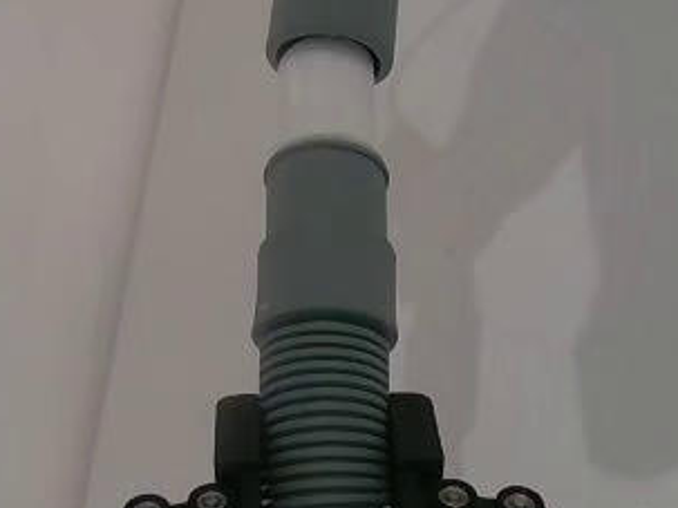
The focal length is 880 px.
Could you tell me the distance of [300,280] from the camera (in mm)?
163

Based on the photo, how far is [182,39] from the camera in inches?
19.22

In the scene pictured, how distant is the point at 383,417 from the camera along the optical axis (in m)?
0.158

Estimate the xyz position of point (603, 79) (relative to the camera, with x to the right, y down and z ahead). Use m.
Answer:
(0.089, -0.059, 0.310)

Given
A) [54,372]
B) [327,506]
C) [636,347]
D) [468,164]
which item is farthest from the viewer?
[54,372]

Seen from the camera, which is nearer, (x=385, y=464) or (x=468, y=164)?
(x=385, y=464)

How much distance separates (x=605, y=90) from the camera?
1.009 feet

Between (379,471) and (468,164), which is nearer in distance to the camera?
(379,471)

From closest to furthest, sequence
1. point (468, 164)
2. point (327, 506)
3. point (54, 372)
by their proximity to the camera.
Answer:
point (327, 506)
point (468, 164)
point (54, 372)

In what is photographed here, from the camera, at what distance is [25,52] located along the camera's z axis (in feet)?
1.636

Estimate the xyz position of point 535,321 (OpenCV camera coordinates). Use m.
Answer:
(0.062, 0.022, 0.280)

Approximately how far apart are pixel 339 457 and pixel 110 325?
28.1 cm

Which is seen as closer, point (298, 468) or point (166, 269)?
point (298, 468)

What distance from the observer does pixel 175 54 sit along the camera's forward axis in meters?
0.486

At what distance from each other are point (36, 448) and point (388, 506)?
30.3cm

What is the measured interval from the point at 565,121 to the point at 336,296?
0.176 m

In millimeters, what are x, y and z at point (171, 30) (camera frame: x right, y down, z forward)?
(-97, -127, 512)

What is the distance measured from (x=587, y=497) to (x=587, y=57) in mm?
157

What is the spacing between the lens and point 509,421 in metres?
0.268

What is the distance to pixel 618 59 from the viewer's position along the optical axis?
0.310m

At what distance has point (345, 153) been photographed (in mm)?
173

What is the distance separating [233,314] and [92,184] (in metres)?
0.161

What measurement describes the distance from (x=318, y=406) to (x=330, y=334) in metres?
0.013
